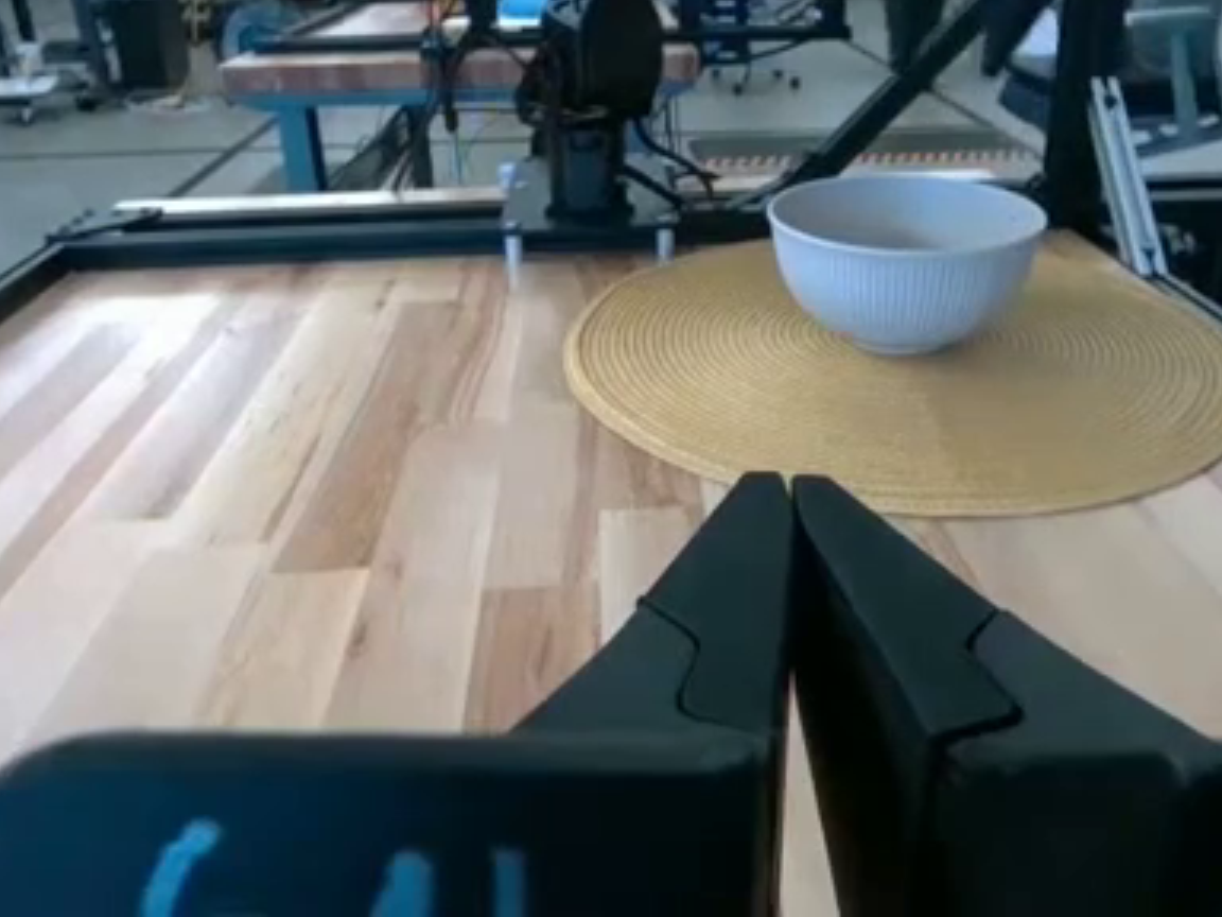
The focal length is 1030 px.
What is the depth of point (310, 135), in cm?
170.1
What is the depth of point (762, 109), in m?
3.51
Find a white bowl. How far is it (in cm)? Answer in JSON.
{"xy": [902, 307], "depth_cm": 53.2}
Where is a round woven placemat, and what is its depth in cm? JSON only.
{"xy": [1093, 402], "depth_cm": 52.5}
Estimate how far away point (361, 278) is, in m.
0.71
